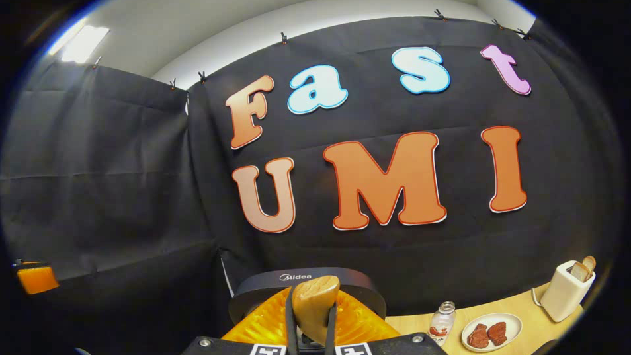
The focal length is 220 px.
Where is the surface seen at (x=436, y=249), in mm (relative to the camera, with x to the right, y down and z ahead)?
(389, 251, 550)

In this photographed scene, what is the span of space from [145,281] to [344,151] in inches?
35.87

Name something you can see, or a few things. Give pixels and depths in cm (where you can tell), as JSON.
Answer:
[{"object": "white toaster", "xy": [567, 289]}, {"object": "cooker lid", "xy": [307, 279]}, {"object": "small bottle", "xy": [442, 320], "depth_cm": 31.0}]

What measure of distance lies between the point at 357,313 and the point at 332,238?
603mm

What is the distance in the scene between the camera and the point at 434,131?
57.5 cm

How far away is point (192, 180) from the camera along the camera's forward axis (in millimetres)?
919

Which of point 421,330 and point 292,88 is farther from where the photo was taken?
point 292,88

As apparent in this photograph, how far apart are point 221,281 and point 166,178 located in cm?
63.1

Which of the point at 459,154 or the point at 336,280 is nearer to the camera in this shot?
the point at 336,280

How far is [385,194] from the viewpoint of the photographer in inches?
24.42

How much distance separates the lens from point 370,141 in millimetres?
646

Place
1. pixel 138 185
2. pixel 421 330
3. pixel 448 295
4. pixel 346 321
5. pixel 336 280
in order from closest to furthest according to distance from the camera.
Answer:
pixel 346 321
pixel 336 280
pixel 421 330
pixel 448 295
pixel 138 185

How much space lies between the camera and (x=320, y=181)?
699 mm

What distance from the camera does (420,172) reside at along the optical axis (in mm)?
586

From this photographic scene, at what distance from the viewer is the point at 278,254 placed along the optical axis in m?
0.76

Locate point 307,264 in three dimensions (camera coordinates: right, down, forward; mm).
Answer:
(-29, 361, 708)

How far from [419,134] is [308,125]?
0.38 meters

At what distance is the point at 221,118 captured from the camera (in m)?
0.88
